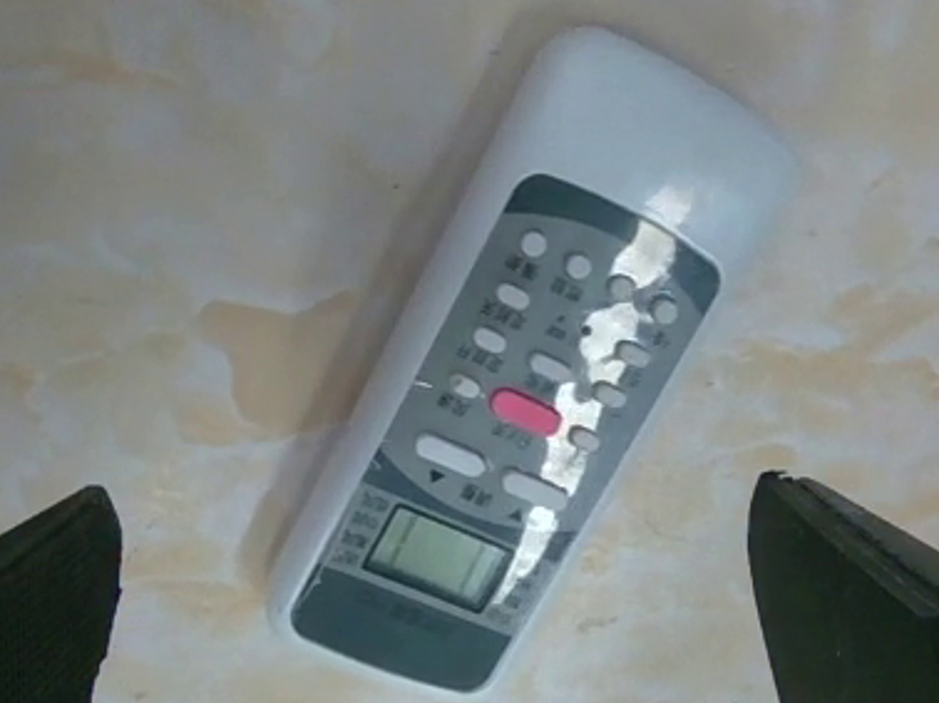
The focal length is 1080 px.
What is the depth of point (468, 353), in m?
0.198
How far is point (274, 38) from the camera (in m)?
0.191
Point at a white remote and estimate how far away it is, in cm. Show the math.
Location: (632, 182)
Edges: (380, 671), (689, 73)
Size in pixels = √((689 - 380)² + (671 - 73)²) = 673 px
Real size ≈ 13.0 cm
Depth = focal length × real size / size in pixels = 1080 × 13.0 / 673 = 20.9 cm
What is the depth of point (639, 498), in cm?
23.5
